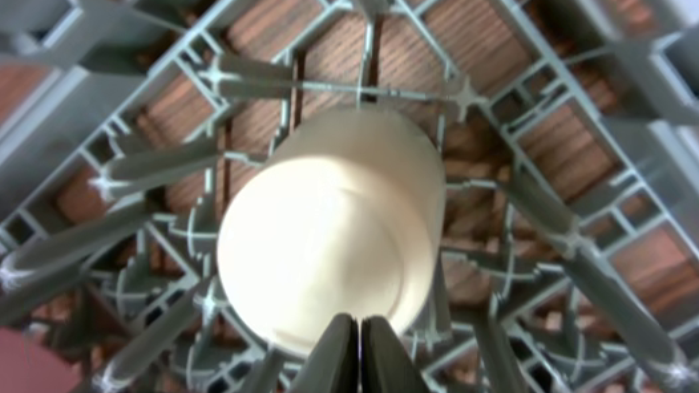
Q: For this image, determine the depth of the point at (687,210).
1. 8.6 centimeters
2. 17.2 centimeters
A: 2.
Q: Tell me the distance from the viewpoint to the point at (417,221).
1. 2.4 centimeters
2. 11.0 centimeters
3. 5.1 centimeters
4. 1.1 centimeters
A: 2.
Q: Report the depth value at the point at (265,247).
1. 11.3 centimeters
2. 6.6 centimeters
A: 1.
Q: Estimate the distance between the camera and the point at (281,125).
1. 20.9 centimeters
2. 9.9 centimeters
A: 1.
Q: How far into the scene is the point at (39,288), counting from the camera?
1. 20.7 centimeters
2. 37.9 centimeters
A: 1.
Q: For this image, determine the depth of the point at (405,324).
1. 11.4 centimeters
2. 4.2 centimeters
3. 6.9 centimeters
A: 1.
